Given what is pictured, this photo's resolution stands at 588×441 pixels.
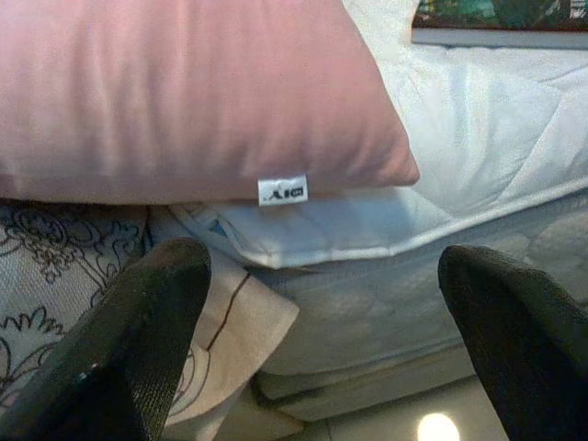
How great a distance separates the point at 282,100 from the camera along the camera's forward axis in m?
0.192

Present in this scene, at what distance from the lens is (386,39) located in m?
0.344

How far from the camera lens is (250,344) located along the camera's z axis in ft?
0.984

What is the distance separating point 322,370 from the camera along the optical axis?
48.3cm

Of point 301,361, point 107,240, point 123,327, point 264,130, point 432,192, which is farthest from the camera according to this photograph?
point 301,361

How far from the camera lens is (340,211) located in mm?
281

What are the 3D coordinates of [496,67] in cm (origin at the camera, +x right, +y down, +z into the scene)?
(16.6, -12.5, 30.6)

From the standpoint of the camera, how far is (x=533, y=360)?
0.065 m

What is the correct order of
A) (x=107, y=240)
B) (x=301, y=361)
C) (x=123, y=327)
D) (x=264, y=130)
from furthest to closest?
(x=301, y=361) → (x=107, y=240) → (x=264, y=130) → (x=123, y=327)

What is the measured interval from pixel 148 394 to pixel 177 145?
5.56 inches

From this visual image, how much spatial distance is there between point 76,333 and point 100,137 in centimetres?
13.9

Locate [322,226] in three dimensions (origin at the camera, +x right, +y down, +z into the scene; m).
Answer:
(0.019, 0.006, 0.280)

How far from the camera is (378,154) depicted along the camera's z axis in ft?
0.721

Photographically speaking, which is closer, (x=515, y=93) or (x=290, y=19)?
(x=290, y=19)

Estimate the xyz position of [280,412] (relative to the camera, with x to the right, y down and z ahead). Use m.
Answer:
(-0.024, 0.299, 0.571)

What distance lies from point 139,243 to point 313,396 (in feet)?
1.253

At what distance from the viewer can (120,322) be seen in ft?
0.203

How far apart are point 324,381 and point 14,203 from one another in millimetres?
435

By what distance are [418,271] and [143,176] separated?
247mm

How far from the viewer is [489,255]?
0.285ft

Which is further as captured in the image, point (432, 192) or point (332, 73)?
point (432, 192)

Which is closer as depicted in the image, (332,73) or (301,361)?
(332,73)

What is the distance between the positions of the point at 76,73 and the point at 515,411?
198 millimetres
